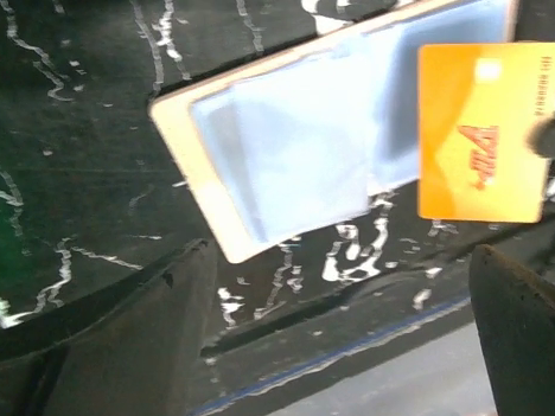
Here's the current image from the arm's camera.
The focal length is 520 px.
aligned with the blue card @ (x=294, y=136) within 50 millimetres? yes
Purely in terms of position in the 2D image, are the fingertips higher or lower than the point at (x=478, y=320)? higher
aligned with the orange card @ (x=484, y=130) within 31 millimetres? no
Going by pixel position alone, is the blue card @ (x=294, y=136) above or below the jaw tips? above
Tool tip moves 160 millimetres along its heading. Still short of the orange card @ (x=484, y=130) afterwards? no
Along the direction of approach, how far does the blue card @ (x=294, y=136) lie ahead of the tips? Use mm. 74
